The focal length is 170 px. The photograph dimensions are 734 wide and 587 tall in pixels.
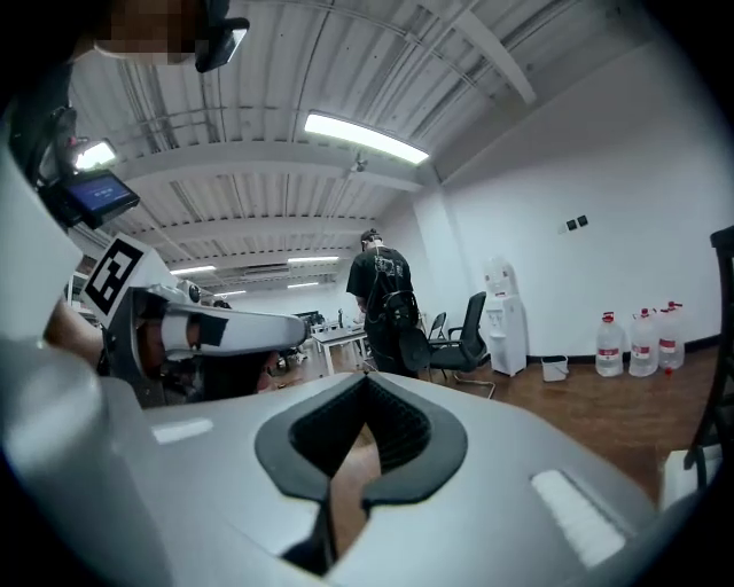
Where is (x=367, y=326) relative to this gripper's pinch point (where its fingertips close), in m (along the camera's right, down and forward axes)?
(-0.009, 0.225, 1.024)

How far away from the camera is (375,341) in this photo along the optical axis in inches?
43.88

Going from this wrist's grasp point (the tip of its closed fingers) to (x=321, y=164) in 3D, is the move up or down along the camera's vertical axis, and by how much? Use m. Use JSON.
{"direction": "up", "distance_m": 1.295}

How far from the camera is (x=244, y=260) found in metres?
3.608

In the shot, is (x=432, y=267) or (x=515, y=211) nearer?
(x=515, y=211)

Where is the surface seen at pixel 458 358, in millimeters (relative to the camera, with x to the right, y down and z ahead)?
(725, 607, 1266)

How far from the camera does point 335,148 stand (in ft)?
5.390

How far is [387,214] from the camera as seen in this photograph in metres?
3.309

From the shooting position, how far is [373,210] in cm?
320.6

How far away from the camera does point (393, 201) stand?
3.033m

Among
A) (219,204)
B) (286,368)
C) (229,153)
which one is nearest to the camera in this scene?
(229,153)

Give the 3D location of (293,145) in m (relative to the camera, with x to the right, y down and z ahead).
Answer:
(-0.804, -1.460, 1.423)

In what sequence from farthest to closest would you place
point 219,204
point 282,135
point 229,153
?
1. point 219,204
2. point 282,135
3. point 229,153

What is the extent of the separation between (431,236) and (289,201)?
2219mm

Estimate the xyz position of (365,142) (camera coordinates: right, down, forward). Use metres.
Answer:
(-0.039, -1.169, 1.186)

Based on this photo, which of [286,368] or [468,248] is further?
[286,368]

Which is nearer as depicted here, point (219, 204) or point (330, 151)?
point (330, 151)

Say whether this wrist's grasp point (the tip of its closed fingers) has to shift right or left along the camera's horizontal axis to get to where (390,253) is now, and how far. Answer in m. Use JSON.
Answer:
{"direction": "right", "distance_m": 0.153}

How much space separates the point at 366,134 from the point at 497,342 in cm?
226.7

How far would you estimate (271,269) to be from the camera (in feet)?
14.149

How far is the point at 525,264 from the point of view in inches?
56.02

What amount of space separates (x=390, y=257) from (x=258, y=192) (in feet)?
7.269

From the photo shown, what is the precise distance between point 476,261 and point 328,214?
255.9 cm

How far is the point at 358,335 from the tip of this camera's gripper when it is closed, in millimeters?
1929

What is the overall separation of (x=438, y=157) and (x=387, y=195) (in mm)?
1069

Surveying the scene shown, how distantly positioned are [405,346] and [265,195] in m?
2.671

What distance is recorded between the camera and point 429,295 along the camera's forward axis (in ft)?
8.842
